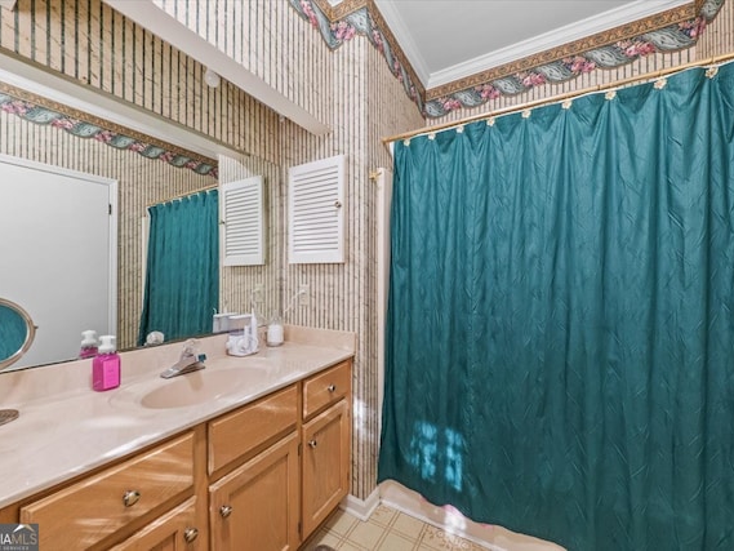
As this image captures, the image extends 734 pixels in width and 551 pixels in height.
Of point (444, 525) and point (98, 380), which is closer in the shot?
point (98, 380)

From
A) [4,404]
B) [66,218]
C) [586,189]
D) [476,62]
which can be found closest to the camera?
[4,404]

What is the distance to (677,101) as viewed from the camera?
109 cm

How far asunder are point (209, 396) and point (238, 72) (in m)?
1.26

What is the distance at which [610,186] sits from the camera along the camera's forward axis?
1198mm

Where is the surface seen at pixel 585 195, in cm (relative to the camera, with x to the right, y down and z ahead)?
(90, -33, 123)

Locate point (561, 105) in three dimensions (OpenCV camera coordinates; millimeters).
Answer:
(833, -728, 1277)

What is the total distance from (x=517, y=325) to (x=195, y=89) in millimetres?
1757

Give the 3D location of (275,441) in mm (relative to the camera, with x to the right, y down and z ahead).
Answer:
(-336, 610, 1100)

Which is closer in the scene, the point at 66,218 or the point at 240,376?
the point at 66,218

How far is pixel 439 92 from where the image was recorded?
2237mm

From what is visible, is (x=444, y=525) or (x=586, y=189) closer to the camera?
(x=586, y=189)

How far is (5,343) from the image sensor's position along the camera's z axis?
858 millimetres

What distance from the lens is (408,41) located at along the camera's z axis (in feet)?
6.14

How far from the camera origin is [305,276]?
168 centimetres

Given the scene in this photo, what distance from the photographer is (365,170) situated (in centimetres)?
151

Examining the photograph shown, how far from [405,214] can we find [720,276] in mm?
1222

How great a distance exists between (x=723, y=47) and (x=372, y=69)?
1.56 meters

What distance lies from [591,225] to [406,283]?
835mm

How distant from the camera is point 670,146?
1.10 metres

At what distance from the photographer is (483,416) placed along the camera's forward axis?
1.39m

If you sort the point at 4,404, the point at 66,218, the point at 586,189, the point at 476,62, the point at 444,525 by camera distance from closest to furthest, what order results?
the point at 4,404
the point at 66,218
the point at 586,189
the point at 444,525
the point at 476,62

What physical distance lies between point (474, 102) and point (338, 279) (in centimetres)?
164
